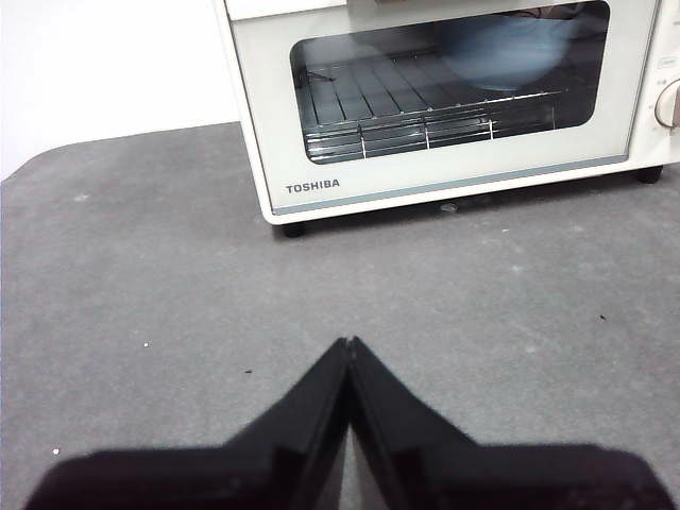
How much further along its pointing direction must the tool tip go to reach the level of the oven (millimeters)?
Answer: ~270 mm
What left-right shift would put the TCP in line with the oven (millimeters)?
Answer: right 116 mm
